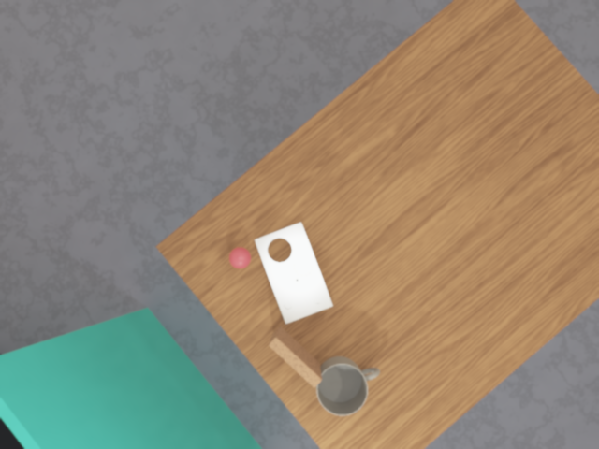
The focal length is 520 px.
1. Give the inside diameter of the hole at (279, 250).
5.1 cm.
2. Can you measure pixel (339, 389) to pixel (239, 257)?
33.0 cm.
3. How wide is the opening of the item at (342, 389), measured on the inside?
9.1 cm.
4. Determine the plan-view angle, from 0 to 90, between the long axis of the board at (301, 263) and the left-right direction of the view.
69 deg.
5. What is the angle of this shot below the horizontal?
86 deg.
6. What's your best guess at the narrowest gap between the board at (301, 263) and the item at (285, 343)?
1.2 cm.
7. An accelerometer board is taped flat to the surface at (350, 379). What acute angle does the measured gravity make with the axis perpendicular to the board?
0 deg.
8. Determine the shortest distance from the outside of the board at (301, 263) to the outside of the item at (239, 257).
1.9 cm.
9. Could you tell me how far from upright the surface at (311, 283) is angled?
90 deg.
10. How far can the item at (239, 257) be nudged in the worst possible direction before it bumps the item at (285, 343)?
13.6 cm.
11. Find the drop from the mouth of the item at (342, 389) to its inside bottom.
7.7 cm.
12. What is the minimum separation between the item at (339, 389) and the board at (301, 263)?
9.5 cm.
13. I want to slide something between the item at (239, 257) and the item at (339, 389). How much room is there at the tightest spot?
24.5 cm.
